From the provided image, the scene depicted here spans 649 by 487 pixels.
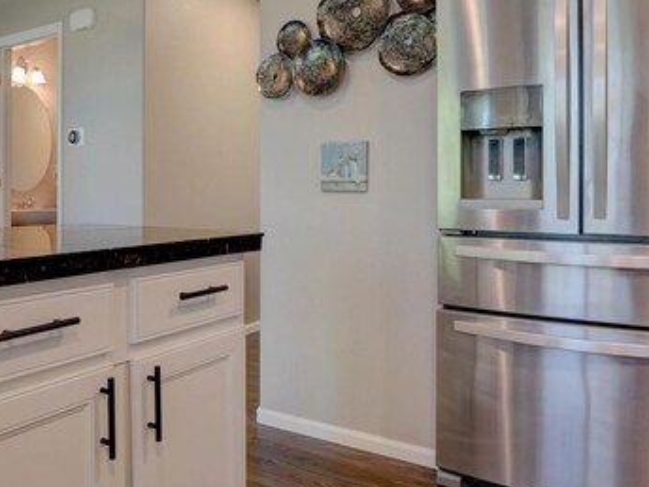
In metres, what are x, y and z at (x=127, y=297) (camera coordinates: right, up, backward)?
(-0.43, -0.12, -1.32)

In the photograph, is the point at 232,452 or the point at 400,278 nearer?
the point at 232,452

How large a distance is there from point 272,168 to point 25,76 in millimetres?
3657

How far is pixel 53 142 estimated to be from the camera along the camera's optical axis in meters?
5.31

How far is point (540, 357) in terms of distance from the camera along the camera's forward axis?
83.2 inches

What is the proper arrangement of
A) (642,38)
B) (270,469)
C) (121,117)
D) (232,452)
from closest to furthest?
1. (232,452)
2. (642,38)
3. (270,469)
4. (121,117)

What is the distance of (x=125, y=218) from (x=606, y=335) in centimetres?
274

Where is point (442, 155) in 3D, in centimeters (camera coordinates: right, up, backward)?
(41, 32, -221)

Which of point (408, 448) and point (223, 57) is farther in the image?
point (223, 57)

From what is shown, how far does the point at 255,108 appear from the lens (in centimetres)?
449

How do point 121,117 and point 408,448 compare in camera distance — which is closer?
point 408,448

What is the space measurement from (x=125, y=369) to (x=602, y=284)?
147 cm

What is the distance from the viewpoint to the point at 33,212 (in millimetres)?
4624

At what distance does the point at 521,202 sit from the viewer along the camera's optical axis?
2.13 m

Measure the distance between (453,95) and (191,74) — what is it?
88.4 inches

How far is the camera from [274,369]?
9.47 ft

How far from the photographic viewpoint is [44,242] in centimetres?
136

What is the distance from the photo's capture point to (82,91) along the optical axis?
3.84 metres

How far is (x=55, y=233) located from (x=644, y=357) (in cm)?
175

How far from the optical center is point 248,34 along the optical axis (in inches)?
172

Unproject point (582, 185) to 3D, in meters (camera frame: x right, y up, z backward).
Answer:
(0.80, 0.19, -2.02)

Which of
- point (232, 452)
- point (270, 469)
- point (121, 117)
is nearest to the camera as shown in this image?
point (232, 452)

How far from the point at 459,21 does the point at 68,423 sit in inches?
69.5
